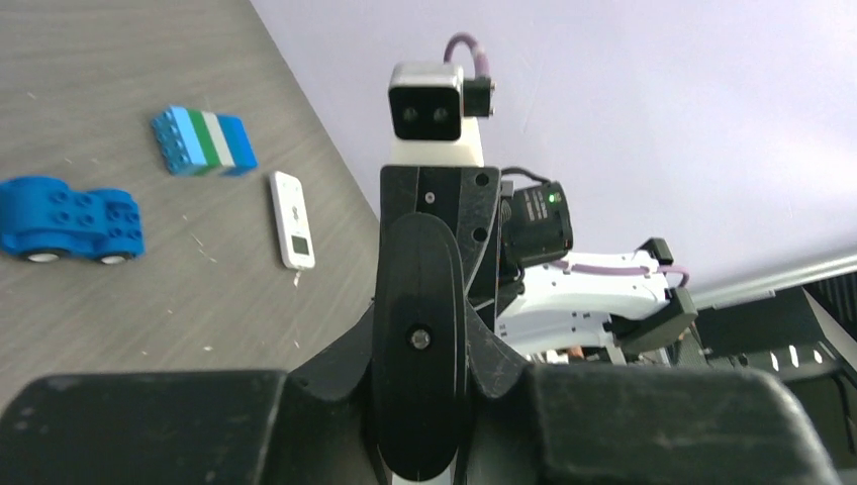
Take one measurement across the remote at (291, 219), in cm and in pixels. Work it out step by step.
Actual size ≈ 13.7 cm
Edges: (284, 173), (300, 270)
Size in the image = √((300 − 284)² + (270 − 173)²) = 98 px
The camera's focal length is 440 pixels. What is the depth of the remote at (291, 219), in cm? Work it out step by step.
Depth = focal length × actual size / size in the image = 440 × 13.7 / 98 = 61.5 cm
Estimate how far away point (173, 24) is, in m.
0.532
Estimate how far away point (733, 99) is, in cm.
68.1
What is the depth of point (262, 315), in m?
0.503
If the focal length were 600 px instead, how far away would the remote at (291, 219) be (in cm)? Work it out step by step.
Depth = focal length × actual size / size in the image = 600 × 13.7 / 98 = 83.9 cm
